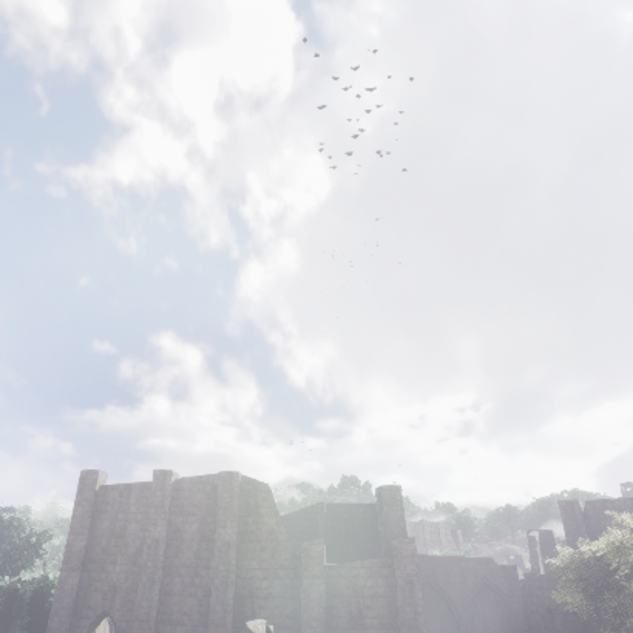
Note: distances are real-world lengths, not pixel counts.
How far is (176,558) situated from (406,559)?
13.0 metres

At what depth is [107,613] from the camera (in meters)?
26.2

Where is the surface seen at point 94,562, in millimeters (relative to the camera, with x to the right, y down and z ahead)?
(-13292, 15054, 27597)

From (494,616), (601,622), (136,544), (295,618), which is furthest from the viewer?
(494,616)

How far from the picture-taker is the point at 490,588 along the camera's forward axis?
114ft

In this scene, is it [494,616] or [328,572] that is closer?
[328,572]

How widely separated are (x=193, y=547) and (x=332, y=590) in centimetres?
830

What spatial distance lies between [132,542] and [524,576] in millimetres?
29843

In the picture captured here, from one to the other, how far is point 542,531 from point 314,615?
2753 centimetres

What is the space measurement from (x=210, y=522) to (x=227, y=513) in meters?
1.24

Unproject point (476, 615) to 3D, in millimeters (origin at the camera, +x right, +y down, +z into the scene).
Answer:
(10660, 20887, 33908)

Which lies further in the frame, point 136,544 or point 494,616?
point 494,616

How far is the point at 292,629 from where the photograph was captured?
25380 millimetres

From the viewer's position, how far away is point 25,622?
27.4 meters

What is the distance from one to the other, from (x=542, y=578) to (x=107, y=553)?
2868 cm

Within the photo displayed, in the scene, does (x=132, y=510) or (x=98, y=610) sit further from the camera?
(x=132, y=510)

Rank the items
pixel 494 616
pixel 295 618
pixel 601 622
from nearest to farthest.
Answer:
pixel 295 618
pixel 601 622
pixel 494 616

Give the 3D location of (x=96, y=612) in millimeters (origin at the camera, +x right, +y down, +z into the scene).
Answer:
(-12570, 17139, 26170)

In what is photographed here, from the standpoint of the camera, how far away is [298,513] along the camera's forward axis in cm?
3739

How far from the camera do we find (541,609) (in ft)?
110

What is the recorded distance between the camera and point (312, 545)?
27.2 m

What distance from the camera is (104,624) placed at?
26660 mm

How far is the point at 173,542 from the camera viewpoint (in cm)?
2797
